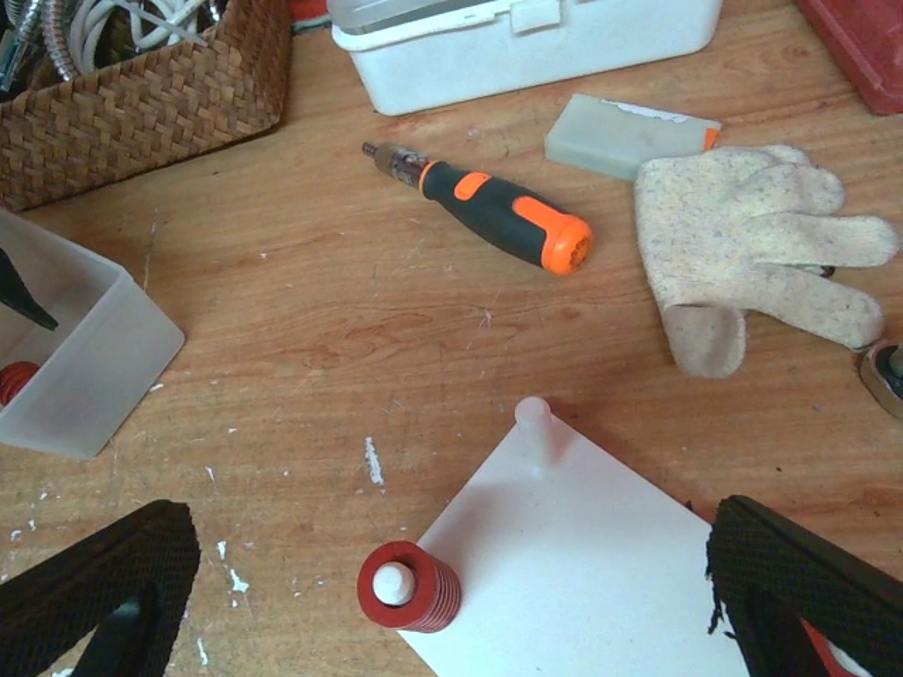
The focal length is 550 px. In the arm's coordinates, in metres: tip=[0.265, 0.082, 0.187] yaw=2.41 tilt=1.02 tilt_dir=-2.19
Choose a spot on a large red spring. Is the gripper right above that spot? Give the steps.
Large red spring: at (433, 602)
Spot straight below the gripper: (527, 604)
Error right in the image ~ -0.029 m
Error up in the image ~ -0.002 m
Image right, in the arm's axes = (cos(yaw), sin(yaw)) = (cos(2.41), sin(2.41)) = (-0.744, 0.668)
Image up, in the arm's axes = (-sin(yaw), cos(yaw)) = (-0.668, -0.744)
Move = error right * image right + error up * image up = -0.029 * (-0.744, 0.668) + (-0.002) * (-0.668, -0.744) = (0.023, -0.018) m
Goal = tip + move = (0.265, 0.082) + (0.023, -0.018) = (0.288, 0.064) m
Distance to move = sqrt(0.023**2 + (-0.018)**2) = 0.029 m
Lined up (within 0.02 m)? 0.029 >= 0.02, so no
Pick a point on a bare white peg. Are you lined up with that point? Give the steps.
Bare white peg: at (531, 412)
Spot straight below the gripper: (527, 604)
Error right in the image ~ 0.011 m
Error up in the image ~ 0.061 m
Image right, in the arm's axes = (cos(yaw), sin(yaw)) = (cos(2.41), sin(2.41)) = (-0.744, 0.668)
Image up, in the arm's axes = (-sin(yaw), cos(yaw)) = (-0.668, -0.744)
Move = error right * image right + error up * image up = 0.011 * (-0.744, 0.668) + 0.061 * (-0.668, -0.744) = (-0.049, -0.038) m
Goal = tip + move = (0.265, 0.082) + (-0.049, -0.038) = (0.216, 0.044) m
Distance to move = sqrt((-0.049)**2 + (-0.038)**2) = 0.062 m
Lined up (within 0.02 m)? 0.062 >= 0.02, so no
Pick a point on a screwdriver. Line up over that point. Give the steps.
Screwdriver: at (515, 219)
Spot straight below the gripper: (527, 604)
Error right in the image ~ 0.009 m, ignoring height (the point only appears left of the landing spot because of the viewpoint)
Error up in the image ~ 0.192 m
Image right, in the arm's axes = (cos(yaw), sin(yaw)) = (cos(2.41), sin(2.41)) = (-0.744, 0.668)
Image up, in the arm's axes = (-sin(yaw), cos(yaw)) = (-0.668, -0.744)
Move = error right * image right + error up * image up = 0.009 * (-0.744, 0.668) + 0.192 * (-0.668, -0.744) = (-0.135, -0.137) m
Goal = tip + move = (0.265, 0.082) + (-0.135, -0.137) = (0.130, -0.055) m
Distance to move = sqrt((-0.135)**2 + (-0.137)**2) = 0.192 m
Lined up before moving (within 0.02 m)? 0.192 >= 0.02, so no
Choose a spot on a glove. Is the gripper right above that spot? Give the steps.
Glove: at (731, 219)
Spot straight below the gripper: (527, 604)
Error right in the image ~ 0.124 m
Error up in the image ~ 0.185 m
Image right, in the arm's axes = (cos(yaw), sin(yaw)) = (cos(2.41), sin(2.41)) = (-0.744, 0.668)
Image up, in the arm's axes = (-sin(yaw), cos(yaw)) = (-0.668, -0.744)
Move = error right * image right + error up * image up = 0.124 * (-0.744, 0.668) + 0.185 * (-0.668, -0.744) = (-0.216, -0.055) m
Goal = tip + move = (0.265, 0.082) + (-0.216, -0.055) = (0.049, 0.027) m
Distance to move = sqrt((-0.216)**2 + (-0.055)**2) = 0.223 m
Lined up (within 0.02 m)? 0.223 >= 0.02, so no
